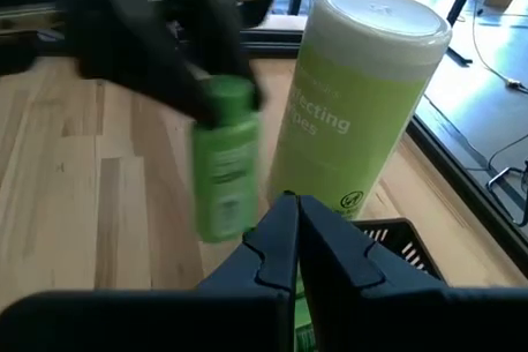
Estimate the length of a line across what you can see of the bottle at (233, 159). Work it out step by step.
True span ~ 3.1 cm
Endpoints: (193, 159), (257, 159)
Apparent span = 257 - 193 = 64 px
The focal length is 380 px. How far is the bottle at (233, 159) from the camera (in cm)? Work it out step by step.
Distance = focal length * true span / apparent span = 380 * 3.1 / 64 = 18.4 cm
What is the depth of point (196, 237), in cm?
35.0
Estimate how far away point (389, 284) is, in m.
0.058
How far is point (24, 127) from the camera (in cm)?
41.7
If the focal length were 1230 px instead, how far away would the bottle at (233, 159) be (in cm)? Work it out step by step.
Distance = focal length * true span / apparent span = 1230 * 3.1 / 64 = 59.6 cm
